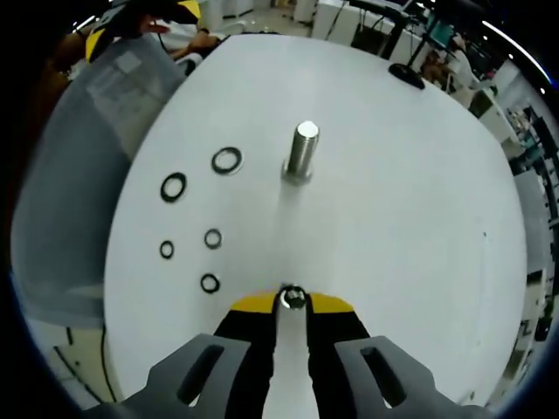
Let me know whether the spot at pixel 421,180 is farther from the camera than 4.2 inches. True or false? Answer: True.
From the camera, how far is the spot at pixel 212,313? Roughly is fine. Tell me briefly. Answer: Roughly 5 inches.
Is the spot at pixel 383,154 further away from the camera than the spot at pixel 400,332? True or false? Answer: True.
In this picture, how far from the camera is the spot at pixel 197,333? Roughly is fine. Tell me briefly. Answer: That's 5 inches.
